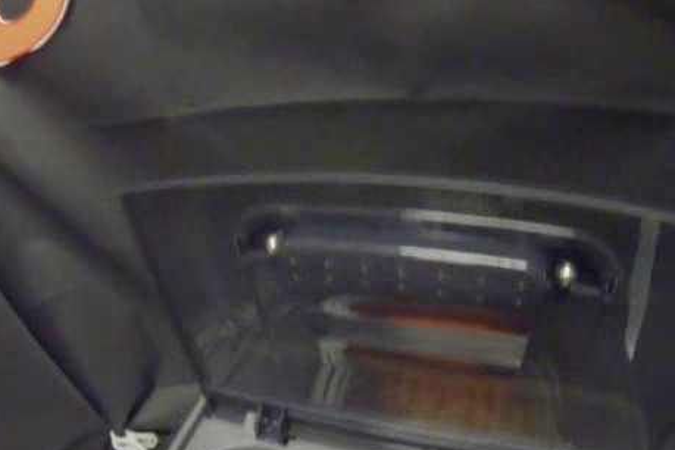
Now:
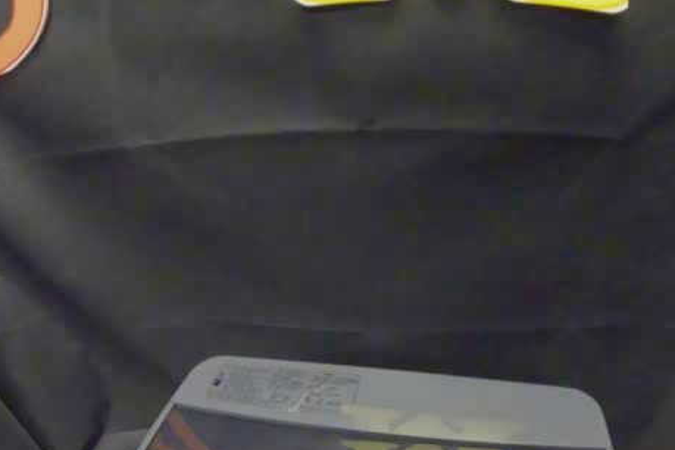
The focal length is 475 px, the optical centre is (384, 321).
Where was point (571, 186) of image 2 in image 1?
[636, 164]
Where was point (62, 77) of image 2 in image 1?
[93, 49]
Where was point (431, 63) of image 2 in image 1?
[487, 30]
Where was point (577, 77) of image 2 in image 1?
[645, 49]
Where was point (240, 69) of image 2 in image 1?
[280, 36]
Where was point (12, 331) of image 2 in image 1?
[61, 294]
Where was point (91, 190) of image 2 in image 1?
[134, 159]
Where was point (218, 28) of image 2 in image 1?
out of view
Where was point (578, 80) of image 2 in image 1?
[646, 53]
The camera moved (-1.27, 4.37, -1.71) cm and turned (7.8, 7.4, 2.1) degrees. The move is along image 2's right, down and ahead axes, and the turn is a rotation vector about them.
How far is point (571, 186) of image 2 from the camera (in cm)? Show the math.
Same point in image 1: (636, 164)
Lens distortion: too large to triangulate
Estimated depth ≈ 53.3 cm
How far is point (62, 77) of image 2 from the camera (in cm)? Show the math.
Same point in image 1: (93, 49)
Lens distortion: too large to triangulate
Estimated depth ≈ 43.4 cm
